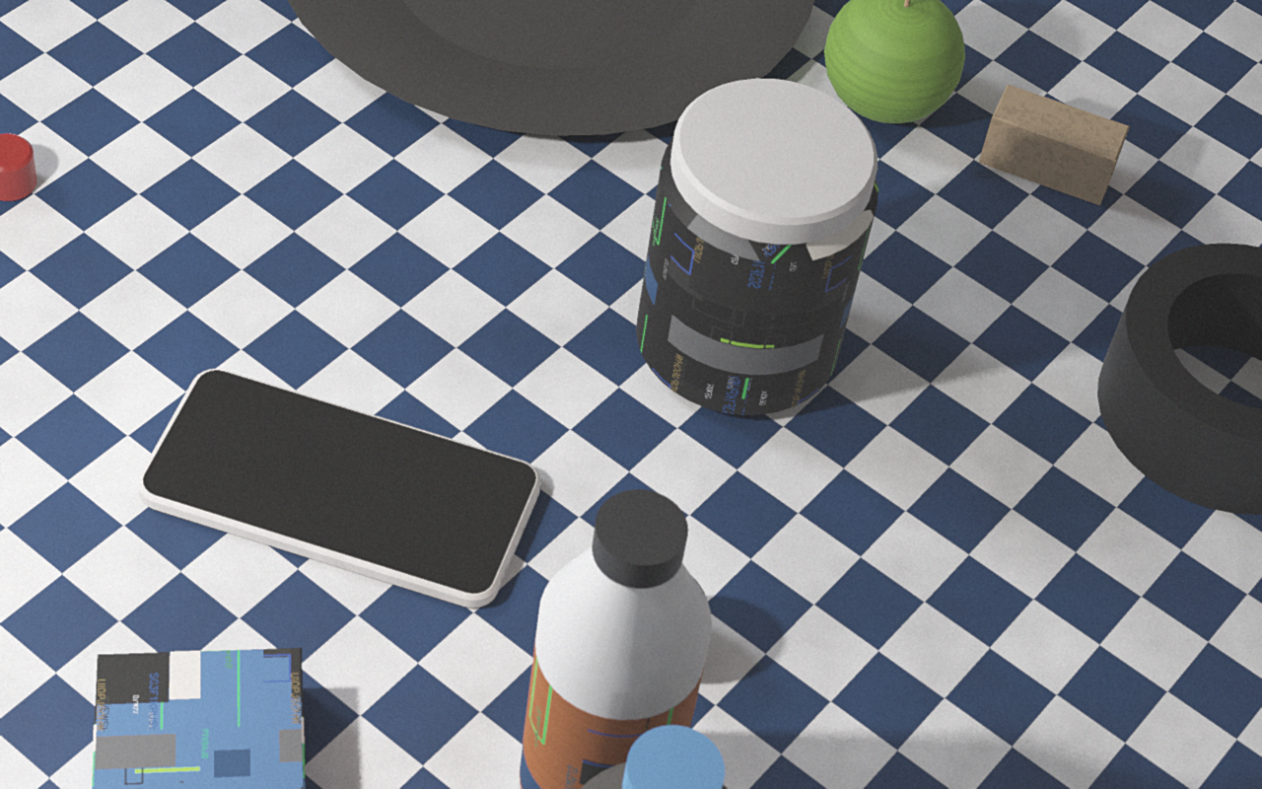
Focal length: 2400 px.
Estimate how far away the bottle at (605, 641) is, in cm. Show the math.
True span ≈ 5.7 cm
Edge pixels: (536, 633), (706, 654)
Apparent span = √((706 − 536)² + (654 − 633)²) = 171 px
Depth = focal length × true span ÷ apparent span = 2400 × 5.7 ÷ 171 = 80.0 cm
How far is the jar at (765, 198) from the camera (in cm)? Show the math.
True span ≈ 14.1 cm
Edge pixels: (711, 408), (795, 82)
Apparent span = √((795 − 711)² + (408 − 82)²) = 337 px
Depth = focal length × true span ÷ apparent span = 2400 × 14.1 ÷ 337 = 100.4 cm
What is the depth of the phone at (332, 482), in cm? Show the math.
True span ≈ 15.1 cm
Edge pixels: (165, 430), (518, 541)
Apparent span = √((518 − 165)² + (541 − 430)²) = 370 px
Depth = focal length × true span ÷ apparent span = 2400 × 15.1 ÷ 370 = 97.9 cm
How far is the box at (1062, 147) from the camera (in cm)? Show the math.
True span ≈ 6.0 cm
Edge pixels: (991, 122), (1115, 166)
Apparent span = √((1115 − 991)² + (166 − 122)²) = 132 px
Depth = focal length × true span ÷ apparent span = 2400 × 6.0 ÷ 132 = 109.1 cm
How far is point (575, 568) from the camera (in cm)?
79.2
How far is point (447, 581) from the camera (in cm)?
94.3
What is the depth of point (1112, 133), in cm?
111.2
